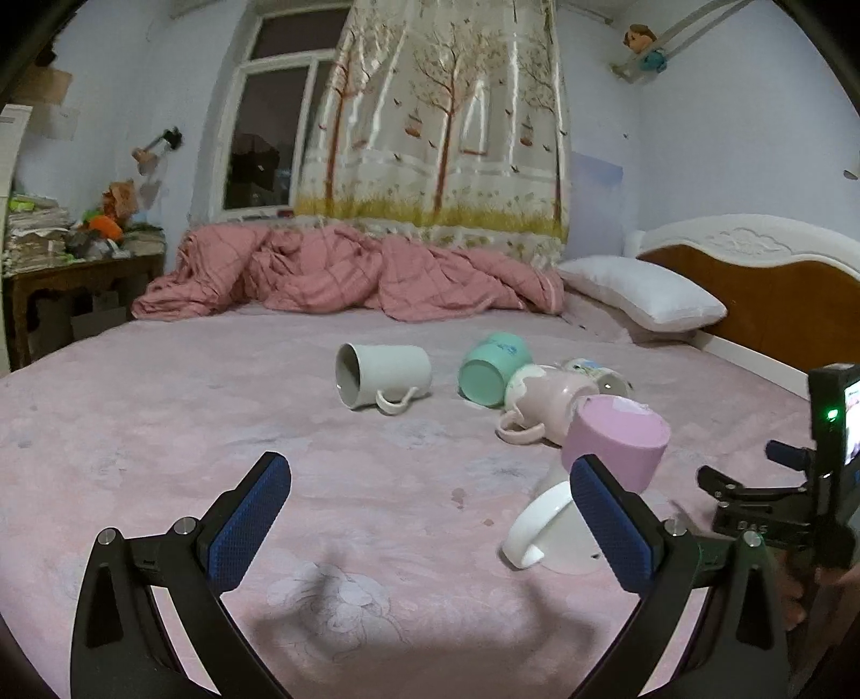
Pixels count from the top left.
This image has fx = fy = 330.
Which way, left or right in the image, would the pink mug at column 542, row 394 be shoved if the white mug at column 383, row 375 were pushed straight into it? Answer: Right.
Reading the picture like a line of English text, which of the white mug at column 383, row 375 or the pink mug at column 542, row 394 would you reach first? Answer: The white mug.
